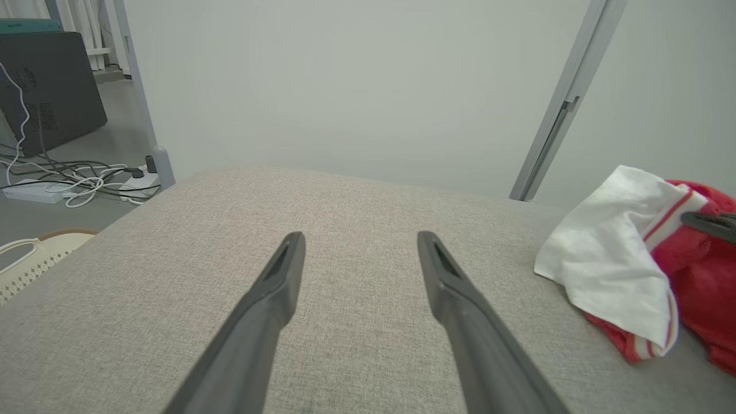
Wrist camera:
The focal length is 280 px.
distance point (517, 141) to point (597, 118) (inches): 6.8
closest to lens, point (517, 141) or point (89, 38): point (517, 141)
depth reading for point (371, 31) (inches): 23.0
